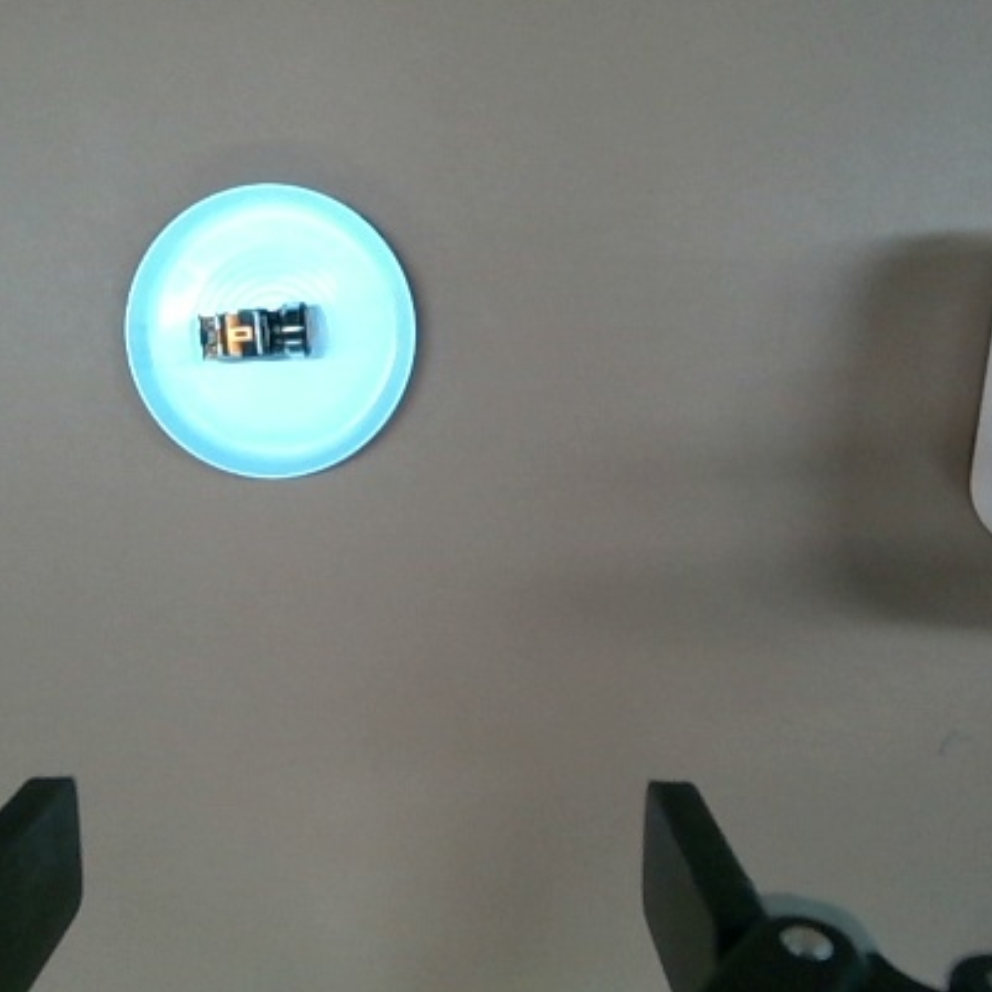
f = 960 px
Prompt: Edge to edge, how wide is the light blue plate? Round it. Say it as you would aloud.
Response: Eighteen centimetres

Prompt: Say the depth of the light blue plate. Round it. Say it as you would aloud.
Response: Sixty-one centimetres

